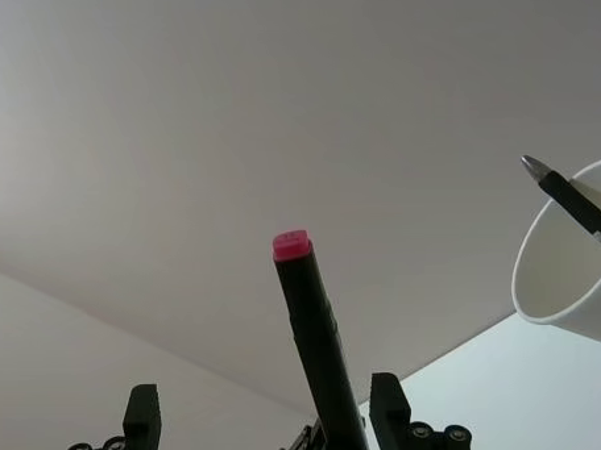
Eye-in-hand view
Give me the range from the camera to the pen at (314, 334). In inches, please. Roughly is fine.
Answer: 7 in.
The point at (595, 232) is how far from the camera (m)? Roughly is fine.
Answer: 0.28 m.
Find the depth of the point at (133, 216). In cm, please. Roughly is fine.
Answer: 58 cm.
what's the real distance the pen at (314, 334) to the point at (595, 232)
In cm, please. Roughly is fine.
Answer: 18 cm.
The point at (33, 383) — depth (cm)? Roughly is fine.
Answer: 76 cm.
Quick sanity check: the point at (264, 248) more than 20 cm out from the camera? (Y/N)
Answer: Y.
